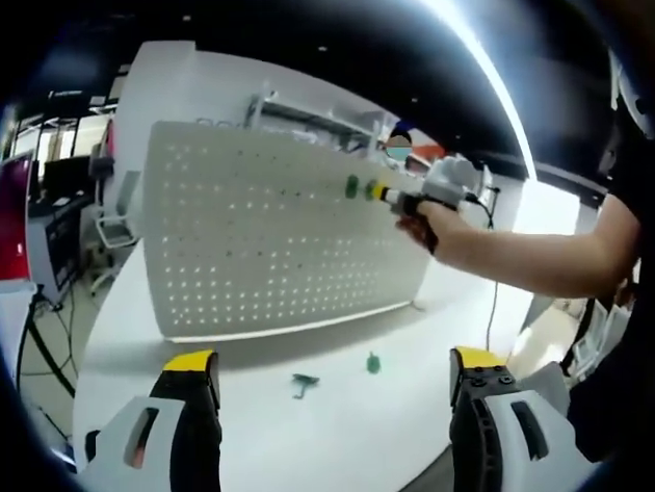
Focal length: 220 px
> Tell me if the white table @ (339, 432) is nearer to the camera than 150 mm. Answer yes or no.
no
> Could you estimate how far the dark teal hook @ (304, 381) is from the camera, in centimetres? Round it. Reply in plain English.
The z-distance from the camera to the dark teal hook @ (304, 381) is 32 cm.
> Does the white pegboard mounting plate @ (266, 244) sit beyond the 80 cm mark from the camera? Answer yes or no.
no
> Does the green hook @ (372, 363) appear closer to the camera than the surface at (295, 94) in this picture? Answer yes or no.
yes
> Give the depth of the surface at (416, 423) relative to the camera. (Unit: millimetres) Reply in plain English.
From the lens, the surface at (416, 423) is about 251 mm away.
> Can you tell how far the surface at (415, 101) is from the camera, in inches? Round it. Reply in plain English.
The surface at (415, 101) sits 109 in from the camera.
